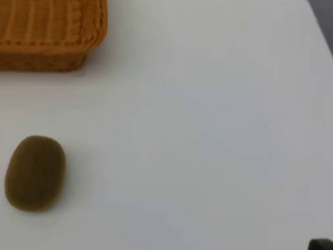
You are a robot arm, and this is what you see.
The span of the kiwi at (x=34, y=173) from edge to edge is 5.7 centimeters.
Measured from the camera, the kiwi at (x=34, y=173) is 39.1 centimeters away.
